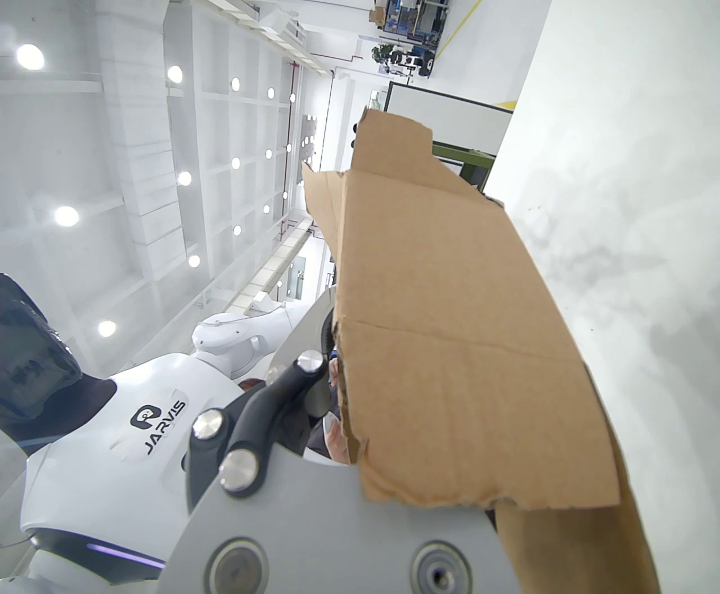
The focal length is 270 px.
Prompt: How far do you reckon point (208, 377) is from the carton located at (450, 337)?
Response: About 46.2 cm, straight-line.

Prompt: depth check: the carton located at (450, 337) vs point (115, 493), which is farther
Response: Probably point (115, 493).

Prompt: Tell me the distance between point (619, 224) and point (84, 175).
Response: Close to 536.6 cm.

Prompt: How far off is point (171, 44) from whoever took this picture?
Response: Approximately 394.4 cm.

